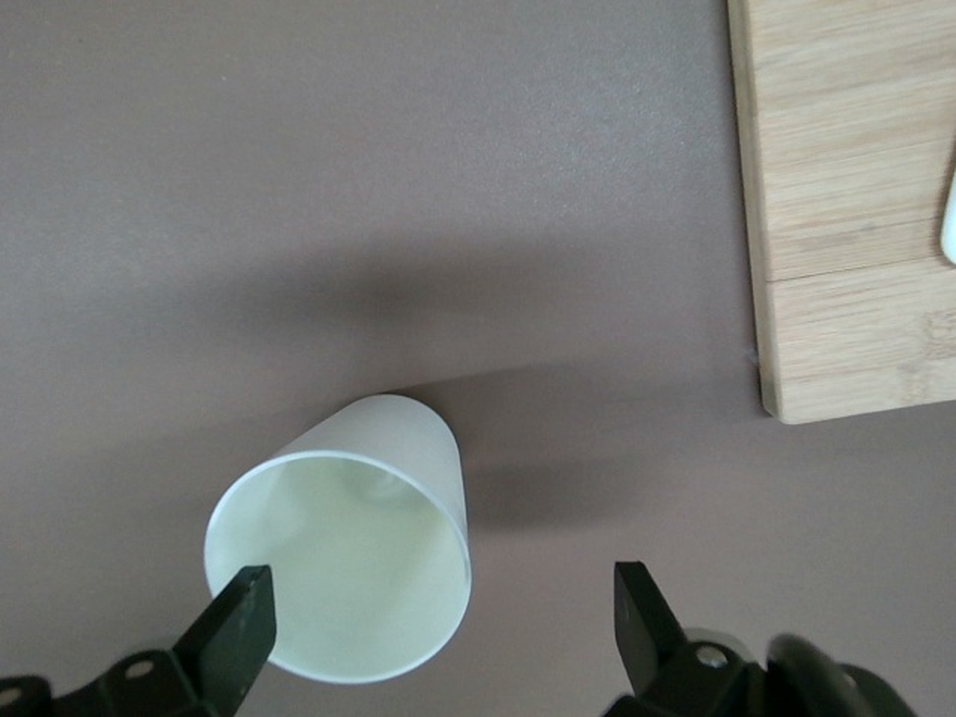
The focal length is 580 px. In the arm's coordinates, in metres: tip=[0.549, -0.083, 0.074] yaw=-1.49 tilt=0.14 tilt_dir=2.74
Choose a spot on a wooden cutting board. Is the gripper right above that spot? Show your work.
Wooden cutting board: at (844, 82)
Where the gripper would land: (465, 459)
Offset right in the picture ~ 0.127 m
Offset up in the picture ~ 0.139 m
Picture right, in the arm's axes = (cos(yaw), sin(yaw)) = (cos(-1.49), sin(-1.49)) = (0.081, -0.997)
Picture up, in the arm's axes = (-sin(yaw), cos(yaw)) = (0.997, 0.081)
Move = offset right * picture right + offset up * picture up = 0.127 * (0.081, -0.997) + 0.139 * (0.997, 0.081) = (0.149, -0.115) m
New position = tip + move = (0.549, -0.083) + (0.149, -0.115) = (0.698, -0.198) m
Distance to move = sqrt(0.149**2 + (-0.115)**2) = 0.188 m
Lined up (within 0.02 m)? 0.188 >= 0.02, so no
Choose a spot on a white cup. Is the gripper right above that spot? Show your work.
White cup: at (353, 514)
Where the gripper would land: (465, 459)
Offset right in the picture ~ -0.043 m
Offset up in the picture ~ -0.017 m
Picture right, in the arm's axes = (cos(yaw), sin(yaw)) = (cos(-1.49), sin(-1.49)) = (0.081, -0.997)
Picture up, in the arm's axes = (-sin(yaw), cos(yaw)) = (0.997, 0.081)
Move = offset right * picture right + offset up * picture up = -0.043 * (0.081, -0.997) + (-0.017) * (0.997, 0.081) = (-0.020, 0.041) m
New position = tip + move = (0.549, -0.083) + (-0.020, 0.041) = (0.529, -0.042) m
Distance to move = sqrt((-0.020)**2 + 0.041**2) = 0.046 m
Lined up (within 0.02 m)? 0.046 >= 0.02, so no
